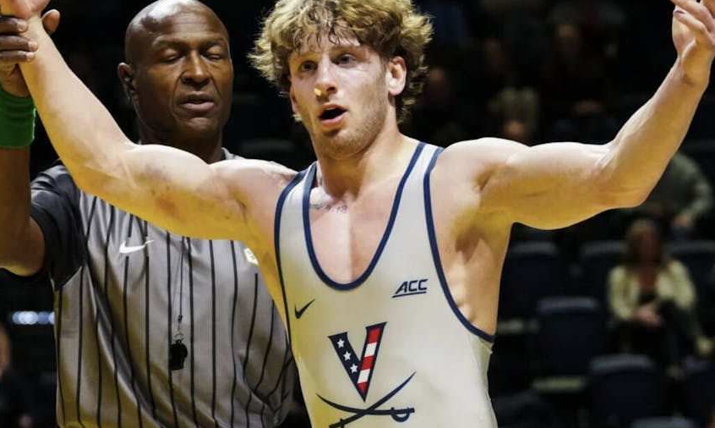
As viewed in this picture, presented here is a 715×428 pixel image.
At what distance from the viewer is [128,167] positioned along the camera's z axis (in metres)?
5.75

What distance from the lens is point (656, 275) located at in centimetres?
1674

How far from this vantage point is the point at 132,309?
668 cm

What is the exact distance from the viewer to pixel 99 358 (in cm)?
666

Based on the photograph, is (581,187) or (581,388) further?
(581,388)

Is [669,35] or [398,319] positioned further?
[669,35]

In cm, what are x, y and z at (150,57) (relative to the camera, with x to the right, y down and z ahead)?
(-60, -45, 707)

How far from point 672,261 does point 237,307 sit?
414 inches

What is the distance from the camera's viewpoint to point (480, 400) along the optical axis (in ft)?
18.0

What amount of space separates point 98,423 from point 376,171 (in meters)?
1.31

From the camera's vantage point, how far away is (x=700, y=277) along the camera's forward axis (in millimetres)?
17580

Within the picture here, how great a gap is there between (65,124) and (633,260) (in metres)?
11.4

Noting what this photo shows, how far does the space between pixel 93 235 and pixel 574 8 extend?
614 inches

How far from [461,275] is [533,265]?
11472 millimetres

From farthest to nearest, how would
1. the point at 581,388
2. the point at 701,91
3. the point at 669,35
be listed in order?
the point at 669,35 → the point at 581,388 → the point at 701,91

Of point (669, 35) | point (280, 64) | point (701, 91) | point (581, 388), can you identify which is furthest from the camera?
point (669, 35)

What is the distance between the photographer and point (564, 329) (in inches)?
636

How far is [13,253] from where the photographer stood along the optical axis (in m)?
6.35

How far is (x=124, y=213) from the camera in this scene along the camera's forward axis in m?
6.95

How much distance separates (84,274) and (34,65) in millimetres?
1199

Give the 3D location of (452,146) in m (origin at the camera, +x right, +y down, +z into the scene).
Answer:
(0.22, -0.16, 5.75)

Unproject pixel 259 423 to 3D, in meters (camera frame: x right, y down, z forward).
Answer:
(-0.27, 0.58, 6.81)

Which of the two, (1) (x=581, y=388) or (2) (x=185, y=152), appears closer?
(2) (x=185, y=152)
